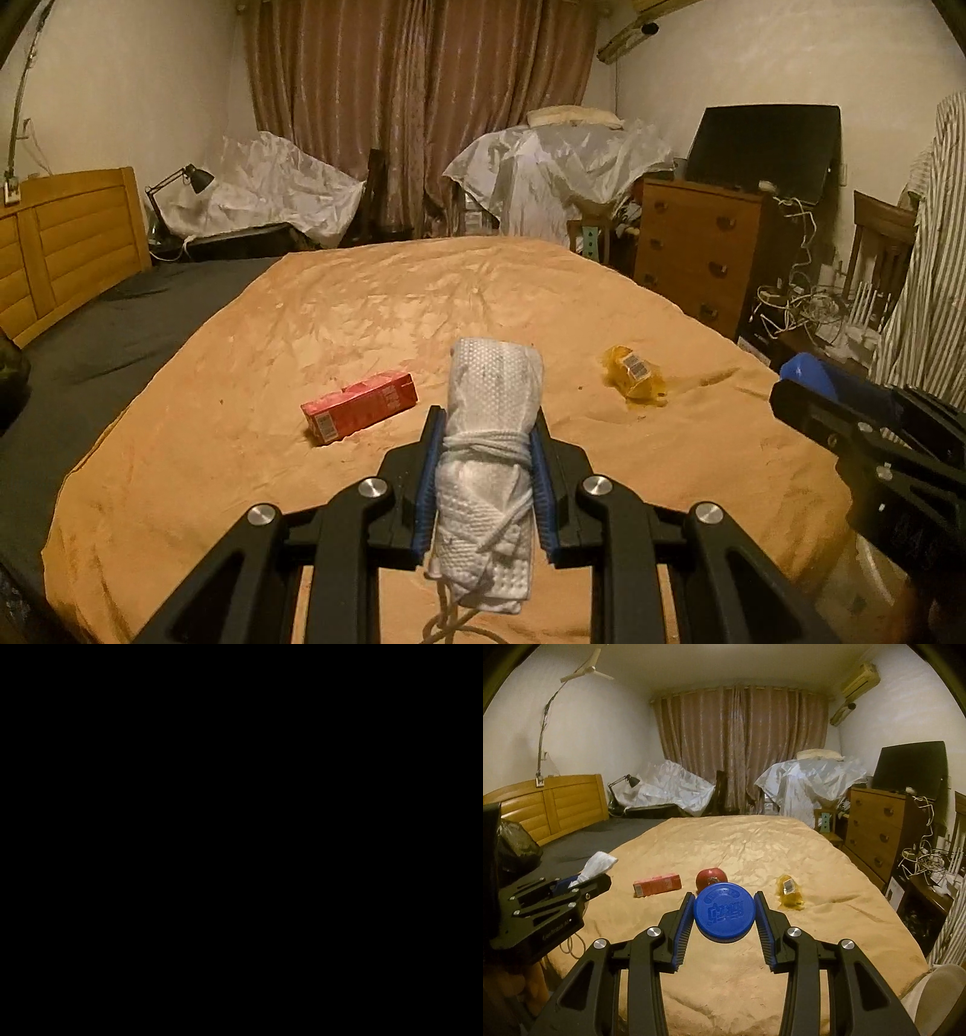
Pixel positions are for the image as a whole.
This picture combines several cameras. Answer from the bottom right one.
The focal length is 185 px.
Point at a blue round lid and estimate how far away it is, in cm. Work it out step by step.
Position in the image: (724, 911)
Edges: (692, 912), (755, 912)
Apparent size = 755 − 692 = 63 px
Real size ≈ 3.7 cm
Depth = focal length × real size ÷ apparent size = 185 × 3.7 ÷ 63 = 10.9 cm
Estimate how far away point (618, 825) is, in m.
1.330
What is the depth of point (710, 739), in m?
2.324
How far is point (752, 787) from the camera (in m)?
2.428
